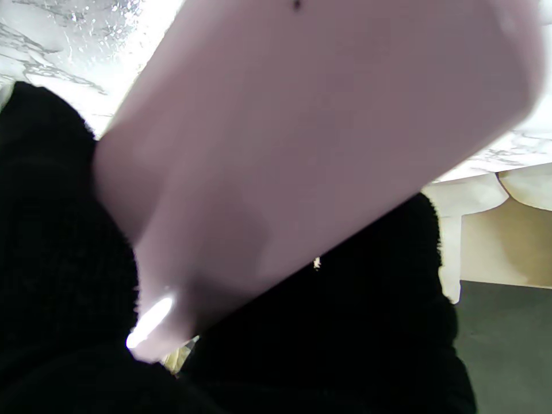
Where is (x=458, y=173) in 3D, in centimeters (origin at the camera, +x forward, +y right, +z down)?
(40.2, 23.2, -4.2)

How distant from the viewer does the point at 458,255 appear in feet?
1.73

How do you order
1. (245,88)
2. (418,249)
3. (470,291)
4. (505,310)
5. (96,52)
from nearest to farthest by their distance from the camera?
(245,88) < (418,249) < (96,52) < (505,310) < (470,291)

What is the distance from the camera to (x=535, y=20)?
17.7 cm

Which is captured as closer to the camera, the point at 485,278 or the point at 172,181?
the point at 172,181

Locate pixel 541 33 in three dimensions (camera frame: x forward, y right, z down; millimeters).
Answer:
(185, 154, -101)

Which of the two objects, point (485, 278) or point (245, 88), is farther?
point (485, 278)

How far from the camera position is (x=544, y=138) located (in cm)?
29.2

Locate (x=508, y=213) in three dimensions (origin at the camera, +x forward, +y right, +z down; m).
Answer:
(0.489, 0.362, 0.011)

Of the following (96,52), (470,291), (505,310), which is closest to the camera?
(96,52)

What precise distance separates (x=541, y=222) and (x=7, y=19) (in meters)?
0.65

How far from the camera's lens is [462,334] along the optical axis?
0.49 meters

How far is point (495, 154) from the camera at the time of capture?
1.103ft

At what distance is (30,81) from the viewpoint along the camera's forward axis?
0.33m

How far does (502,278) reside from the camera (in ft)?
1.55

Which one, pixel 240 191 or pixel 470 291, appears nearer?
pixel 240 191

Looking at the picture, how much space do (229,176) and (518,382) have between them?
21.91 inches

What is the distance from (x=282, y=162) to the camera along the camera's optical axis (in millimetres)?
70

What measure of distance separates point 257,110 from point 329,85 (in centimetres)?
1.5

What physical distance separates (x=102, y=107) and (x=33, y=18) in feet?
0.43

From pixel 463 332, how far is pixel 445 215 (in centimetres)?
19.4

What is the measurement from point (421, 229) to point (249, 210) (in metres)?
0.05

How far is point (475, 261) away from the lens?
0.50 meters
